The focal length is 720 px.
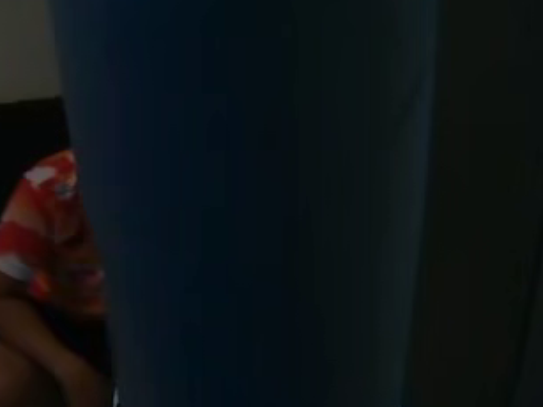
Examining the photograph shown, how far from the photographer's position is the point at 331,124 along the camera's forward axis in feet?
0.156

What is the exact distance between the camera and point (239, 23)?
0.043m

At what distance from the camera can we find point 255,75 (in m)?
0.044

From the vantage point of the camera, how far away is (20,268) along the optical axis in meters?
1.246

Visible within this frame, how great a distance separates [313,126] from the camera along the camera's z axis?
0.154 feet
